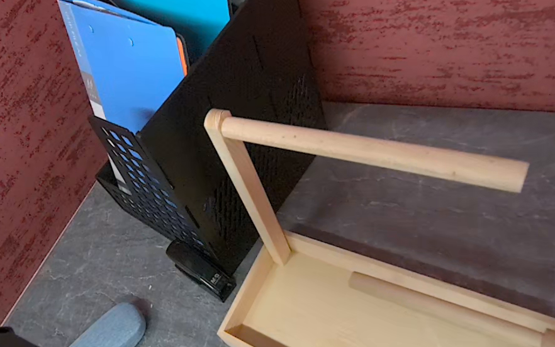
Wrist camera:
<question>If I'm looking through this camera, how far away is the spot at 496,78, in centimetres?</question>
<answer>61.8 centimetres</answer>
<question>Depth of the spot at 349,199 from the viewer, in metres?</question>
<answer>0.606 metres</answer>
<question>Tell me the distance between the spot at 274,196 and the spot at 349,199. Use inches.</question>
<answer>3.9 inches</answer>
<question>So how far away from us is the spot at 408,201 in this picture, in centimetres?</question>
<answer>58.3 centimetres</answer>
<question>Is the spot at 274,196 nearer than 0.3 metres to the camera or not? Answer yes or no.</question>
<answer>no</answer>
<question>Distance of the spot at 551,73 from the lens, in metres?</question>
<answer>0.589 metres</answer>
